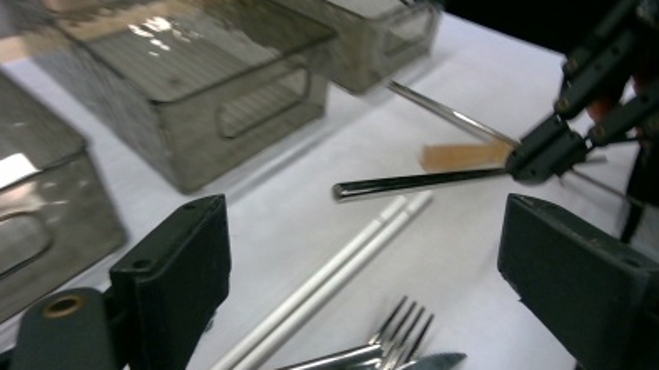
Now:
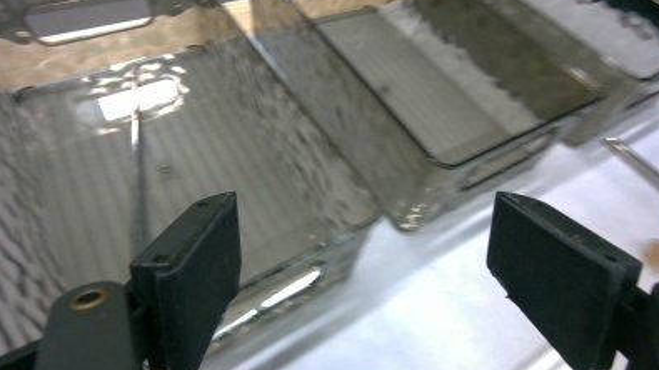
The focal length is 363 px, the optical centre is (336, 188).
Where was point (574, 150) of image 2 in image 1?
[359, 97]
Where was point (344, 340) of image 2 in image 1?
hidden
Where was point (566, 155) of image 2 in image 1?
[352, 102]
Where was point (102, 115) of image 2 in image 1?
out of view
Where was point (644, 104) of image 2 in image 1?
[409, 51]
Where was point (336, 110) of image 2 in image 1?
[99, 98]
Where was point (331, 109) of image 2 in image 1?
[97, 99]
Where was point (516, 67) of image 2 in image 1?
[279, 33]
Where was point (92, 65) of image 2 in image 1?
out of view
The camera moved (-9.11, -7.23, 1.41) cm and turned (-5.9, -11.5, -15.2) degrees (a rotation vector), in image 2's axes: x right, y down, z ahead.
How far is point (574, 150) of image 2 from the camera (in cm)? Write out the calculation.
Match in image 1: (359, 97)
Lens distortion: small
With the camera's turn undone = (359, 97) rotated by (5.9, 11.5, 15.2) degrees = (466, 72)
Shift in x = 466 − 574 = -108 px
Pixels from centre = 466 − 336 = 130 px
Depth = (focal length × move right − pixels from centre × move ahead) ÷ shift = (363 × (-9.11) − 130 × 1.41) ÷ (-108) = (-3306.93 − 183.3) ÷ (-108) = -3490.23 ÷ (-108) = 32.3 cm
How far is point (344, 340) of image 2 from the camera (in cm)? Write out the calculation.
Match in image 1: hidden, so can't triangulate
Depth ≈ 20.6 cm
